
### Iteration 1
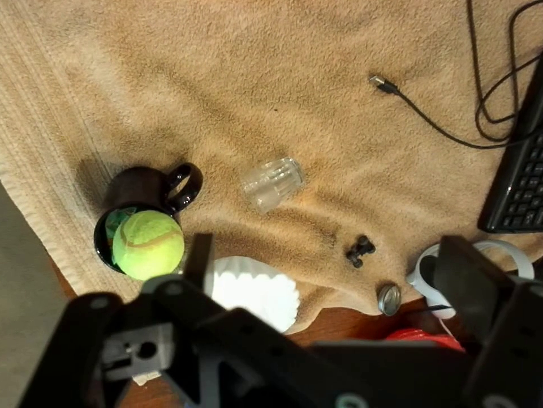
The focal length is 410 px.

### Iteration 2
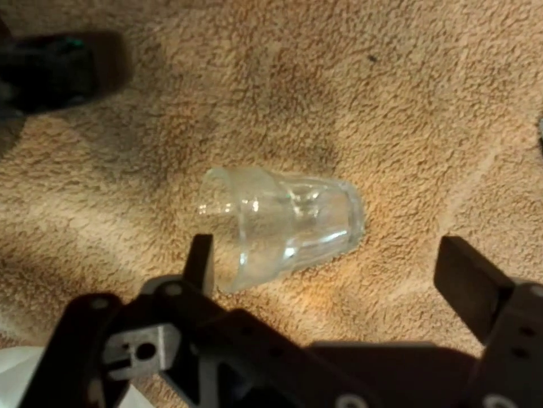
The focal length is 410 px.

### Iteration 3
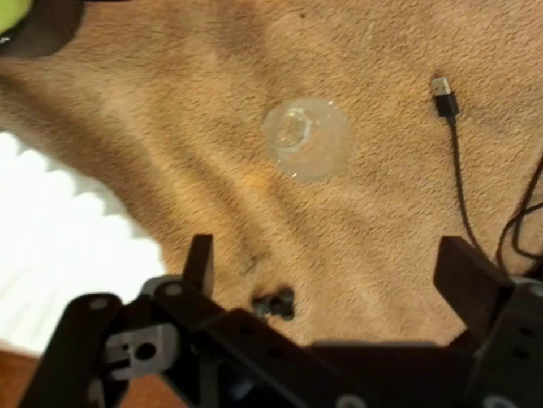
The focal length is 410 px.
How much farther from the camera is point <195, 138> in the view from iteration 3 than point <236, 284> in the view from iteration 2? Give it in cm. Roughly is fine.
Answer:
9 cm.
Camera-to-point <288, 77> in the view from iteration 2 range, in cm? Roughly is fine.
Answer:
18 cm.
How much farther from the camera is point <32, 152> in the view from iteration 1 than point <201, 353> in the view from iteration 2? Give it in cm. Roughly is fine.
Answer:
32 cm.
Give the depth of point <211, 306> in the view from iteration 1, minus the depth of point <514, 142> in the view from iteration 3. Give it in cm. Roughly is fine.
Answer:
-24 cm.
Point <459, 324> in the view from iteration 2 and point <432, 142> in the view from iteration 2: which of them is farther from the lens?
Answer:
Point <459, 324> in the view from iteration 2.
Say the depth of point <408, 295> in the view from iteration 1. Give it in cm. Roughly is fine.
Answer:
61 cm.
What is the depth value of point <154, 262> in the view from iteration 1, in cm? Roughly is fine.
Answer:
35 cm.
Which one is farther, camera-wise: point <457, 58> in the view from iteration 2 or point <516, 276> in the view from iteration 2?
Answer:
Point <516, 276> in the view from iteration 2.
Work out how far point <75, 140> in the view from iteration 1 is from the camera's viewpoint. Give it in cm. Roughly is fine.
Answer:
42 cm.
